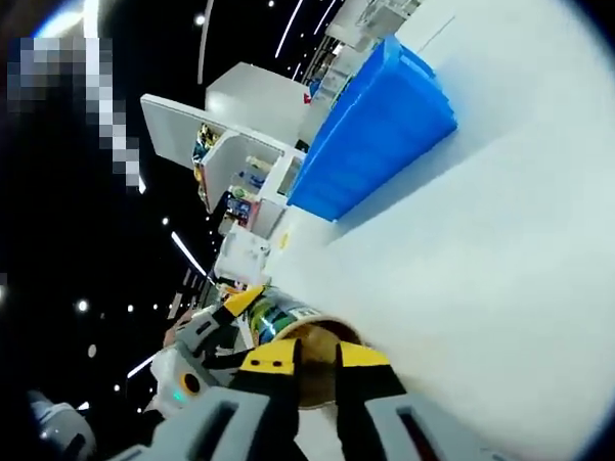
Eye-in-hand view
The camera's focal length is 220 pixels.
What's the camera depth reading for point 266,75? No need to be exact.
2.91m
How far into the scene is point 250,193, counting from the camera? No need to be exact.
1.16m
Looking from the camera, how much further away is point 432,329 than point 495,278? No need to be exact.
0.02m
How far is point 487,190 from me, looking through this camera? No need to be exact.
0.09m
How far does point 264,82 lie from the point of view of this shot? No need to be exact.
2.82m
